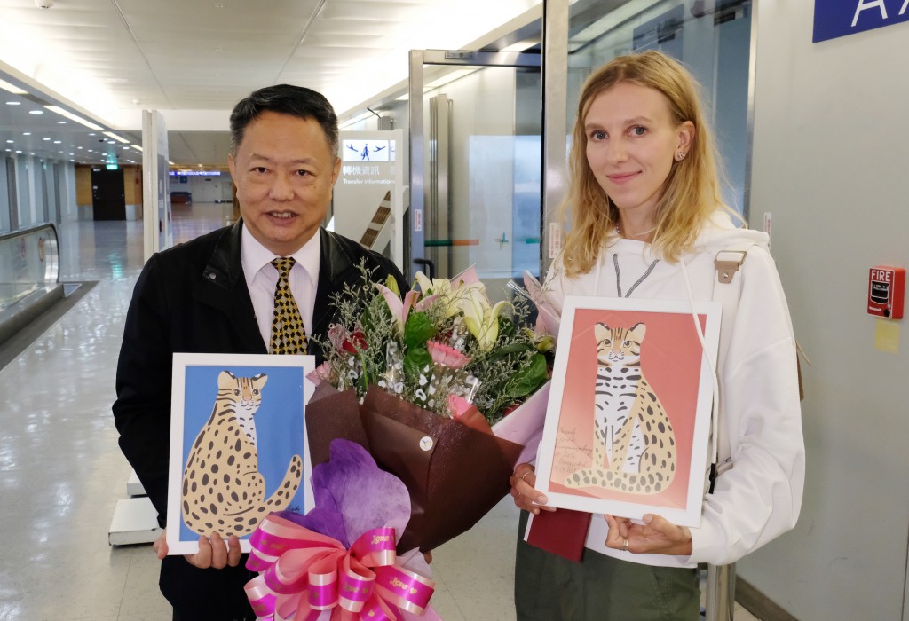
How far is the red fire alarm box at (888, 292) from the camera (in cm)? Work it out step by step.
Opposite edges: (886, 266), (886, 319)
Real span ≈ 18.0 cm
Span in pixels = 319 - 266 = 53 px
Focal length ≈ 780 px
Distance = focal length * real span / span in pixels = 780 * 18.0 / 53 = 264.9 cm
